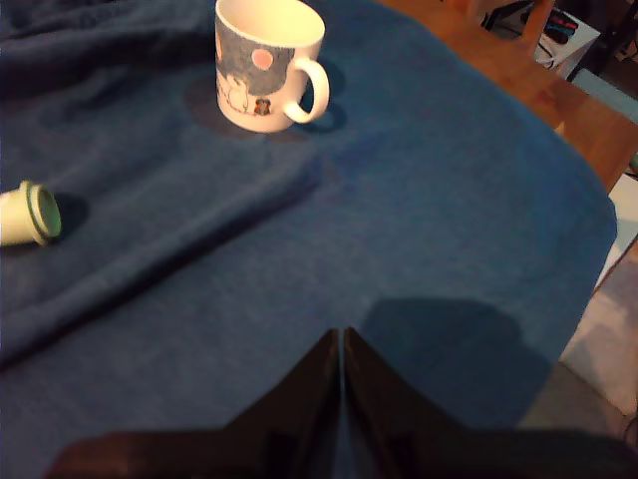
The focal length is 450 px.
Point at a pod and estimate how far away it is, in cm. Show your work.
Location: (28, 212)
Endpoints: (30, 182), (30, 242)
Apparent size = 242 - 182 = 60 px
Real size ≈ 3.4 cm
Depth = focal length × real size / apparent size = 450 × 3.4 / 60 = 25.5 cm
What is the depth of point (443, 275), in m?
0.32
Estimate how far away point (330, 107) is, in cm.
41.4
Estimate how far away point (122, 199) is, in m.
0.29
